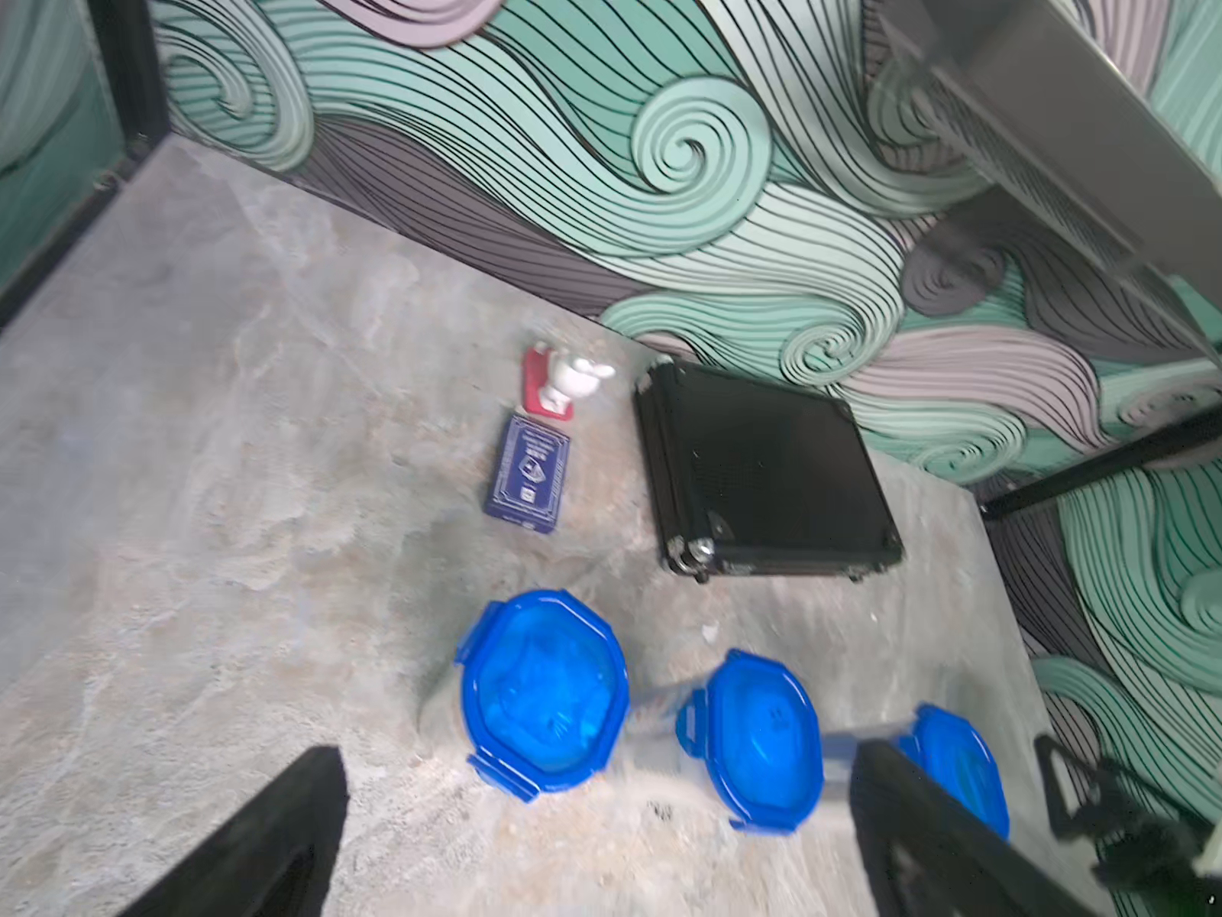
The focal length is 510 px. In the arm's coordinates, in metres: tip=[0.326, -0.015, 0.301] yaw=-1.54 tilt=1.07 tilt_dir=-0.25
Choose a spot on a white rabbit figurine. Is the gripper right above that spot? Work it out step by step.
White rabbit figurine: pixel (573, 377)
Where the gripper would land: (387, 786)
Error right in the picture ≈ 0.090 m
Error up in the picture ≈ 0.287 m
Picture right, in the arm's axes = (cos(yaw), sin(yaw)) = (cos(-1.54), sin(-1.54)) = (0.031, -1.000)
Picture up, in the arm's axes = (-sin(yaw), cos(yaw)) = (1.000, 0.031)
Move = error right × picture right + error up × picture up = 0.090 × (0.031, -1.000) + 0.287 × (1.000, 0.031) = (0.290, -0.081) m
Goal = tip + move = (0.326, -0.015) + (0.290, -0.081) = (0.616, -0.096) m
Length of the move = √(0.290² + (-0.081)²) = 0.301 m
Lined up (within 0.02 m)? 0.301 ≥ 0.02, so no
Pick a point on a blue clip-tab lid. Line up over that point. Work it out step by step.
Blue clip-tab lid: pixel (761, 743)
Where the gripper would land: (387, 786)
Error right in the picture ≈ 0.179 m
Error up in the picture ≈ 0.019 m
Picture right, in the arm's axes = (cos(yaw), sin(yaw)) = (cos(-1.54), sin(-1.54)) = (0.031, -1.000)
Picture up, in the arm's axes = (-sin(yaw), cos(yaw)) = (1.000, 0.031)
Move = error right × picture right + error up × picture up = 0.179 × (0.031, -1.000) + 0.019 × (1.000, 0.031) = (0.025, -0.178) m
Goal = tip + move = (0.326, -0.015) + (0.025, -0.178) = (0.351, -0.193) m
Length of the move = √(0.025² + (-0.178)²) = 0.180 m
Lined up before the move (within 0.02 m)? 0.180 ≥ 0.02, so no
